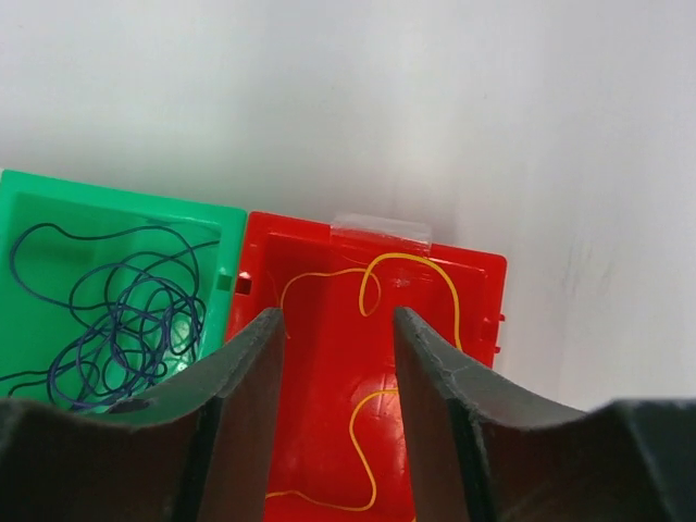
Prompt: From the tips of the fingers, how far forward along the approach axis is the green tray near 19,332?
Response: 4.1 centimeters

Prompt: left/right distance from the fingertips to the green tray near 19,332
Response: 16.2 centimeters to the left

